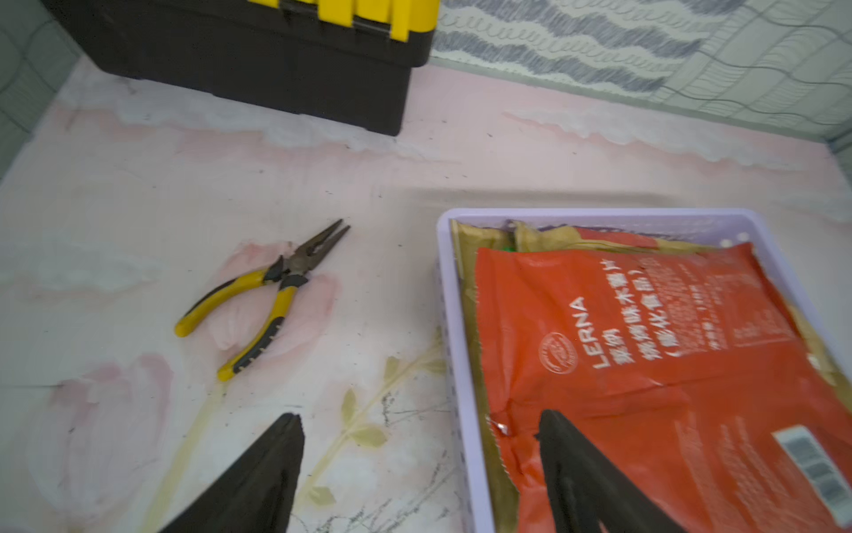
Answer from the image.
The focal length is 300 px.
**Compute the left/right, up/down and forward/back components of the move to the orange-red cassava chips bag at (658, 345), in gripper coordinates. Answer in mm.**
166 millimetres to the right, 56 millimetres down and 98 millimetres forward

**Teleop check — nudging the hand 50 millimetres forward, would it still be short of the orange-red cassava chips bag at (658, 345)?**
yes

